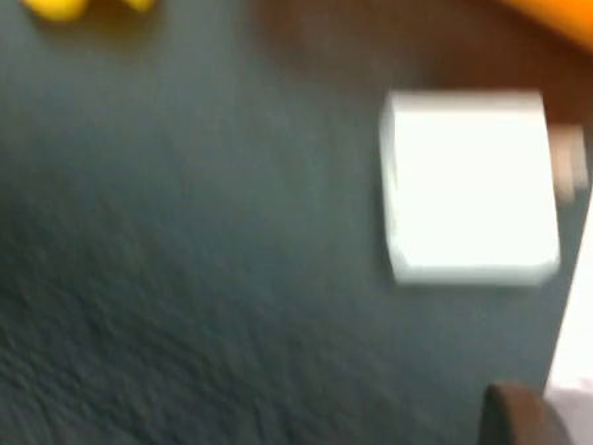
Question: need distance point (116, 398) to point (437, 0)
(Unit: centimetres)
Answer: 20 cm.

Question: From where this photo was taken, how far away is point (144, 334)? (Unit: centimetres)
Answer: 28 cm.

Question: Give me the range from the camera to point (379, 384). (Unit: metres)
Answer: 0.29 m.

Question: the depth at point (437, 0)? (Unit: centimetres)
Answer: 33 cm.

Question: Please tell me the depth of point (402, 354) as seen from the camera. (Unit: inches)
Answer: 11 in.

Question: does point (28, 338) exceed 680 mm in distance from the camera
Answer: No.

